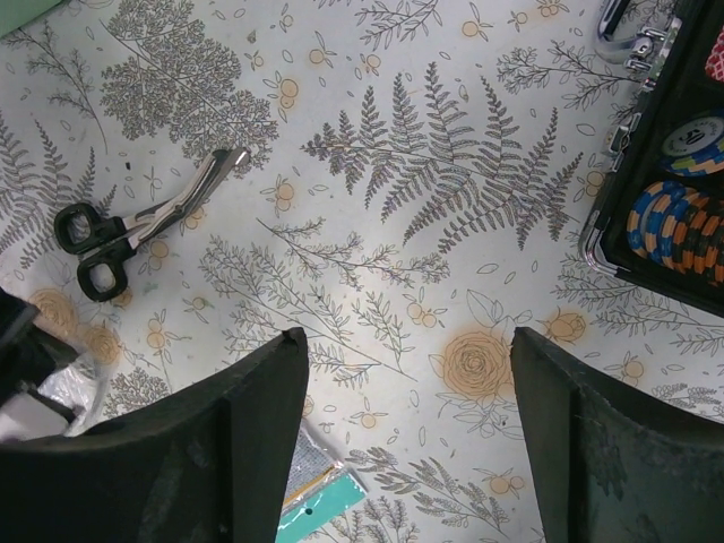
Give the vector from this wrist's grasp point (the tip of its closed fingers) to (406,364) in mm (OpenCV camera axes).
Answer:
(13, 37, 148)

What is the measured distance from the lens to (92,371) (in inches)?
13.98

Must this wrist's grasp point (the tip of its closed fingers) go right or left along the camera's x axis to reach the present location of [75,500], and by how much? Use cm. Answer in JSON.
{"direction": "left", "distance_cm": 4.4}

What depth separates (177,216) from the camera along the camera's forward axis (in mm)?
317

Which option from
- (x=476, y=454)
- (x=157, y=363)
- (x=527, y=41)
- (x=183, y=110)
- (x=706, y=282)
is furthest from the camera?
(x=157, y=363)

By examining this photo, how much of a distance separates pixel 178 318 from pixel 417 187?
0.586 feet

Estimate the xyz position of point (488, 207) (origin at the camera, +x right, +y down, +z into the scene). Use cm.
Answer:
(7.2, -3.6, 27.2)

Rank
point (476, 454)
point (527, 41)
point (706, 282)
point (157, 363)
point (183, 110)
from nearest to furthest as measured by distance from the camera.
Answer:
point (706, 282) < point (527, 41) < point (476, 454) < point (183, 110) < point (157, 363)

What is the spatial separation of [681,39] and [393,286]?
0.19 metres

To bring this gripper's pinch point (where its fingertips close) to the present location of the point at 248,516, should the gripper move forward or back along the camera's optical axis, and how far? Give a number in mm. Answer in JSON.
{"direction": "back", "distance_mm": 51}

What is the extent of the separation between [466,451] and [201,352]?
7.15 inches

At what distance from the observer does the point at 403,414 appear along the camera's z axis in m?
0.30

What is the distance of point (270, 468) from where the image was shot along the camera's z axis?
11.1 centimetres

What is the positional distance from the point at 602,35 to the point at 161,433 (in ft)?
0.88

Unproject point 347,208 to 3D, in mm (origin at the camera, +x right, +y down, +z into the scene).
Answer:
(-8, -37, 293)

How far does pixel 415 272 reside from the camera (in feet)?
0.94

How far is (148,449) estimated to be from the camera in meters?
0.06

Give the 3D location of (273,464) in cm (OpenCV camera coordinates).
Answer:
(-2.0, 4.4, 11.3)

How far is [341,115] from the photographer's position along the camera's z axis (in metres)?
0.29

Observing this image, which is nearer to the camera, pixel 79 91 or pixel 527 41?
pixel 527 41

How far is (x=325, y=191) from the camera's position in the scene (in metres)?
0.30

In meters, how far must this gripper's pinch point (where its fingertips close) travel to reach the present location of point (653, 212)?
0.15

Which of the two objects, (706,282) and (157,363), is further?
(157,363)

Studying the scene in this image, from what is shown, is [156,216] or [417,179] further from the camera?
[156,216]

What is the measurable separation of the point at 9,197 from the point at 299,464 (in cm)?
26.5

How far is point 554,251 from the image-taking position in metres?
0.27

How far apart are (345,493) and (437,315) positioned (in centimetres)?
13.1
